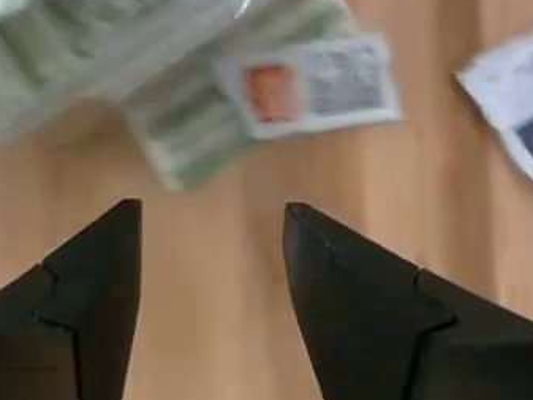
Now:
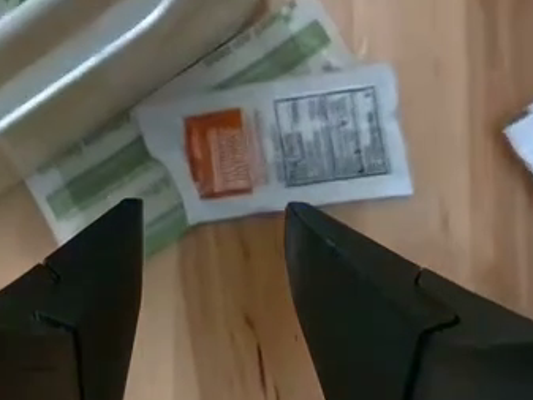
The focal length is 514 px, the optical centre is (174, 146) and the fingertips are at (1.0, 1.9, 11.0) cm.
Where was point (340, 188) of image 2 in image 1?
[352, 116]
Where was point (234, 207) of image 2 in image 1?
[281, 129]
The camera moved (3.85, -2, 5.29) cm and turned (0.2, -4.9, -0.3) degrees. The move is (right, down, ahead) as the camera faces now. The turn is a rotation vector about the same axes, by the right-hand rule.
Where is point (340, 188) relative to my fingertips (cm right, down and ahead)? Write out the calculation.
In image 1: (352, 116)
Lens distortion: small
With the camera's turn undone = (352, 116) rotated by (-0.2, 4.9, 0.3) degrees = (403, 118)
Parallax in y = 118 - 188 = -70 px
Pixels from centre = 118 - 146 = -28 px
Depth = (focal length × move down - pixels from centre × move ahead) / parallax = (514 × (-2) - (-28) × 5.29) / (-70) = (-1028 - (-148.12)) / (-70) = -879.88 / (-70) = 12.6 cm
Right of the camera = (x - centre x) × depth / focal length = (340 - 174) × 12.6 / 514 = 4.1 cm
Down from the camera = (y - centre y) × depth / focal length = (188 - 146) × 12.6 / 514 = 1.0 cm
Offset = (right, down, depth) - fingertips = (4.1, 1.0, 12.6) - (1.0, 1.9, 11.0) = (3.1, -0.9, 1.6) cm
Would closing now pinch that exact spot? no
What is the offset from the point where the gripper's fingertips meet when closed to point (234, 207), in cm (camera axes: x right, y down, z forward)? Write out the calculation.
In image 1: (281, 129)
Lens distortion: small
With the camera's turn undone = (281, 129) rotated by (-0.2, 4.9, 0.3) degrees = (328, 131)
Parallax in x = 328 - 234 = 94 px
Pixels from centre = 328 - 174 = 154 px
Depth = (focal length × move right - pixels from centre × move ahead) / parallax = (514 × 3.85 - 154 × 5.29) / 94 = (1978.9 - 814.66) / 94 = 1164.24 / 94 = 12.4 cm
Right of the camera = (x - centre x) × depth / focal length = (234 - 174) × 12.4 / 514 = 1.4 cm
Down from the camera = (y - centre y) × depth / focal length = (207 - 146) × 12.4 / 514 = 1.5 cm
Offset = (right, down, depth) - fingertips = (1.4, 1.5, 12.4) - (1.0, 1.9, 11.0) = (0.4, -0.4, 1.4) cm
Would closing now pinch that exact spot? maybe
